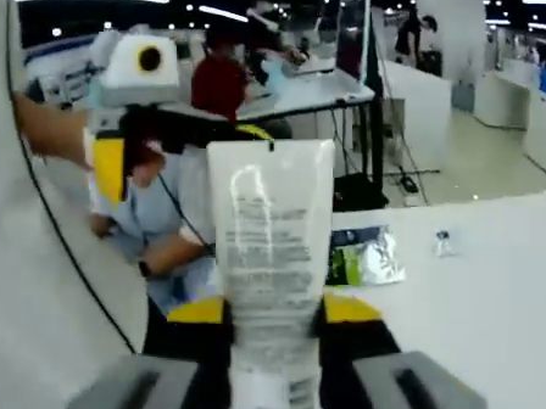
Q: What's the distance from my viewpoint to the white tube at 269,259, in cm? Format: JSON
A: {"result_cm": 9.9}
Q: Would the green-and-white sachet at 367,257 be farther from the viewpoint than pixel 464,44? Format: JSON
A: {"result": false}
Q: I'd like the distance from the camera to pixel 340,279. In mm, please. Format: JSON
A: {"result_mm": 326}
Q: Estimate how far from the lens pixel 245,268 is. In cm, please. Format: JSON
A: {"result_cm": 10.1}
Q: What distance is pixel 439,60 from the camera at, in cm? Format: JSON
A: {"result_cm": 294.1}
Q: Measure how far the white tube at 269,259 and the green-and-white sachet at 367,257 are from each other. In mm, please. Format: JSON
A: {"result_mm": 290}
